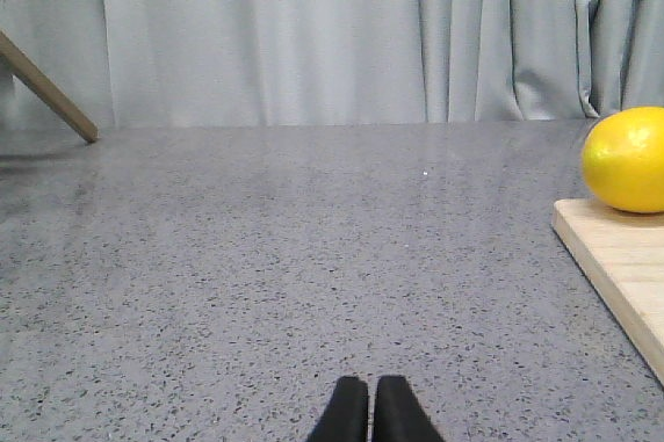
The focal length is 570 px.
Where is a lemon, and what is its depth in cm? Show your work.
Location: (649, 159)
Edges: (650, 107), (650, 212)
Span in the image = 212 − 107 = 105 px
Physical span ≈ 6.3 cm
Distance = focal length × physical span / span in the image = 570 × 6.3 / 105 = 34.2 cm
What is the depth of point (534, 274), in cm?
33.7
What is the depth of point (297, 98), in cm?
70.0
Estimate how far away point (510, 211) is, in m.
0.43
